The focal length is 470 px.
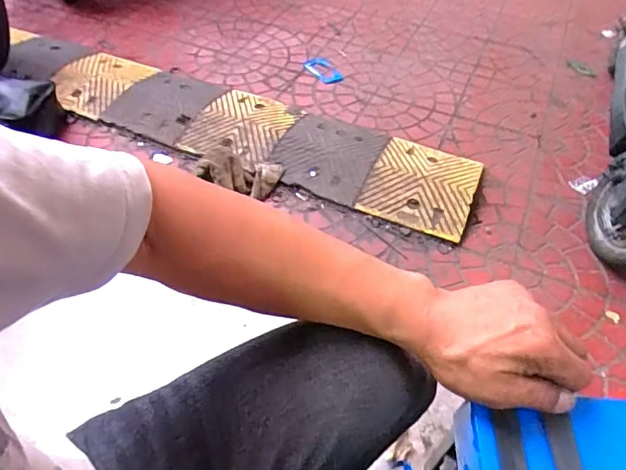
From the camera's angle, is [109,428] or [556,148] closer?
[109,428]

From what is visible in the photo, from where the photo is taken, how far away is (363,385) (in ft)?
1.223

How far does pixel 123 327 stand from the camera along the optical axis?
2.977 ft

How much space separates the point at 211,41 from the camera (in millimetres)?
1635

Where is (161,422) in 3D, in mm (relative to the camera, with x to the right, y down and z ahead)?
(-132, 163, 408)

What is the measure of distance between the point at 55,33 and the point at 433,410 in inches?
71.90

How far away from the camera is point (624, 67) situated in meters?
1.207

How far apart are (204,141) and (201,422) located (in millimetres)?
968

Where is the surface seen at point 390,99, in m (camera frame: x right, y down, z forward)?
(0.234, -0.413, 1.423)

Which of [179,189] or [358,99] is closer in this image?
[179,189]

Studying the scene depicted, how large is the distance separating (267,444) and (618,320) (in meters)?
0.847

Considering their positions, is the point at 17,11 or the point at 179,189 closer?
the point at 179,189

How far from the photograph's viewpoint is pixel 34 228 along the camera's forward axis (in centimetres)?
25.5

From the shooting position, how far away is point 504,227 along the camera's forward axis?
3.551ft

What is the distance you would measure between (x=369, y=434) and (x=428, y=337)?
9.8 cm

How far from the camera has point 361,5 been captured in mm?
1908

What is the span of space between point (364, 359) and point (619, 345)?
75.3 centimetres

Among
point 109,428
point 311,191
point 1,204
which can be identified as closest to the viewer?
point 1,204

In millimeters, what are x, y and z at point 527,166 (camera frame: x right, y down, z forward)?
(569, -181, 1242)

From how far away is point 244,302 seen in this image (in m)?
0.376

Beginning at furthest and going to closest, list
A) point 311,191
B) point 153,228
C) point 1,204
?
point 311,191, point 153,228, point 1,204

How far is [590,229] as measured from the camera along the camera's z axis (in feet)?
3.501

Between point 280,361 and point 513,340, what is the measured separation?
0.183 meters
